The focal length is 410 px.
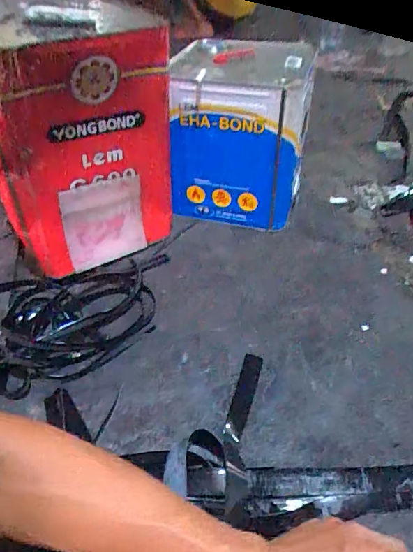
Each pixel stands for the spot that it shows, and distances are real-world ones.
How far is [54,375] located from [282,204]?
480mm

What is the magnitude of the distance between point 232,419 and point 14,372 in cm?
30.1

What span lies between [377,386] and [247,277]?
0.834ft

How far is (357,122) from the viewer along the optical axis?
1145mm

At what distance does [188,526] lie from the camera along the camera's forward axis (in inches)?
12.08

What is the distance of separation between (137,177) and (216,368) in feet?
1.077

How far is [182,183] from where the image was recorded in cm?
74.5

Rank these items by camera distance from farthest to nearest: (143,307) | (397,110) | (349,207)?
1. (397,110)
2. (349,207)
3. (143,307)

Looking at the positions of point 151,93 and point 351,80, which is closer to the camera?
point 151,93

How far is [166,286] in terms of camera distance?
26.47 inches

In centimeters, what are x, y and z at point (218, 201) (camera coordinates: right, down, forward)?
(2.1, -13.6, 75.1)

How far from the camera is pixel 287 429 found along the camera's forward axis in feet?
1.689

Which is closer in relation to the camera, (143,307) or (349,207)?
(143,307)

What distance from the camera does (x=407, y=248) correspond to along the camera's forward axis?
2.376ft

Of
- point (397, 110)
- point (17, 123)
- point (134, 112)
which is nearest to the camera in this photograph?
point (17, 123)

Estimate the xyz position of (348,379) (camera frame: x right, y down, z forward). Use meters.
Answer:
(0.194, 0.141, 0.560)

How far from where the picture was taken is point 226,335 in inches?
24.29

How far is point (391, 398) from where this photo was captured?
53.0 cm

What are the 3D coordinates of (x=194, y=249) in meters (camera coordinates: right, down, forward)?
(-0.021, -0.048, 0.753)

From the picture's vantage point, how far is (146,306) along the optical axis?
2.087 feet

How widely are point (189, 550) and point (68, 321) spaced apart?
38.5 centimetres

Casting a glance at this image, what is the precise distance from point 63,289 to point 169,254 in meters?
0.186

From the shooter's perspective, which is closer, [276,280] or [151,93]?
[151,93]
